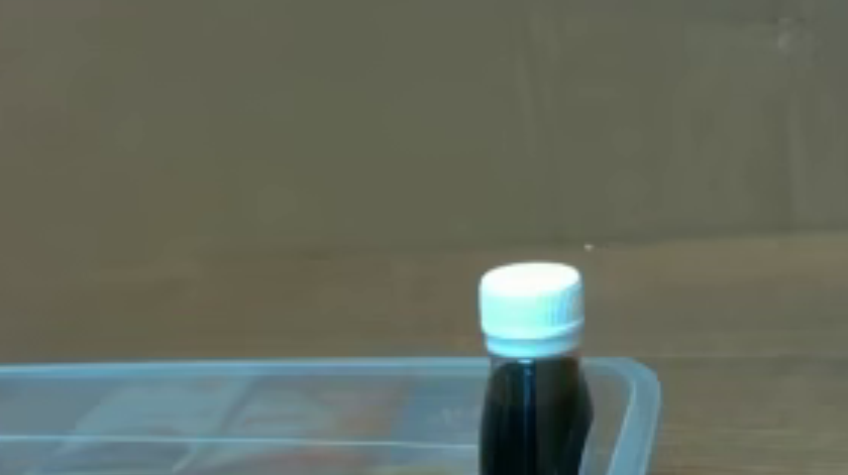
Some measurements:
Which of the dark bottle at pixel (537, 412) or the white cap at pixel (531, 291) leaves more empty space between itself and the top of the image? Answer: The dark bottle.
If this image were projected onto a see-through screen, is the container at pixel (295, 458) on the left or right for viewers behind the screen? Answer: Right.
